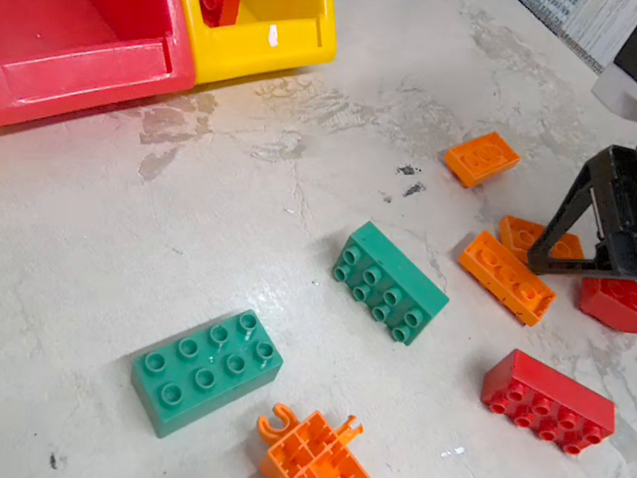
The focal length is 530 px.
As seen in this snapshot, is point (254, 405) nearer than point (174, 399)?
No

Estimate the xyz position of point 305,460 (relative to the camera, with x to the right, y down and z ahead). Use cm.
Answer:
(-0.6, 9.4, 22.9)

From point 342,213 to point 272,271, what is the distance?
2.82 inches

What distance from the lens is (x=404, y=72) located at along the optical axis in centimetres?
49.0

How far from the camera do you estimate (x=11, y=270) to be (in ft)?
0.85

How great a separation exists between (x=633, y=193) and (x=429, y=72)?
250mm

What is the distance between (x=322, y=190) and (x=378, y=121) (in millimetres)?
100

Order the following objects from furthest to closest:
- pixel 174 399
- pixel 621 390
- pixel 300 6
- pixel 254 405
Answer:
pixel 300 6, pixel 621 390, pixel 254 405, pixel 174 399

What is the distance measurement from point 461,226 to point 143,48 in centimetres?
23.5

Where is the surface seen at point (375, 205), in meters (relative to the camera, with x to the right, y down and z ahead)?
(0.040, -0.020, 0.373)

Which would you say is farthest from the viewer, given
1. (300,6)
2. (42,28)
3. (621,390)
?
(300,6)

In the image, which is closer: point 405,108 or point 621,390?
point 621,390

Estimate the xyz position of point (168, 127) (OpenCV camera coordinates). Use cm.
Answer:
(-9.7, -6.5, 35.3)

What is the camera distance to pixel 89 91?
30.2 cm

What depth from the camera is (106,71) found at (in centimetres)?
30.9

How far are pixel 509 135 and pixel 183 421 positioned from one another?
37.9cm

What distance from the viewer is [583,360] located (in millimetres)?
347

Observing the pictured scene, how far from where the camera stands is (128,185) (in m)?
0.32

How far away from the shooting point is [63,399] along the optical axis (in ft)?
0.75

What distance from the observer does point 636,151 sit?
29.7 centimetres

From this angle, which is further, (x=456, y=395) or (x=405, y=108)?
(x=405, y=108)

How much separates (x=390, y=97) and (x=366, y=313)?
21.2 cm

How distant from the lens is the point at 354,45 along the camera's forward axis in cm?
49.0
